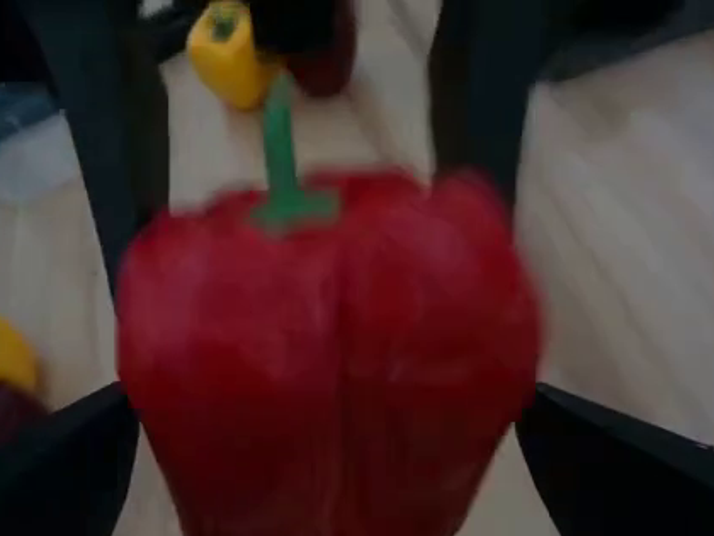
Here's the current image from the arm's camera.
Query: the red pepper @ (328, 308) less than 6 centimetres from the end effector fingertips
Result: Yes.
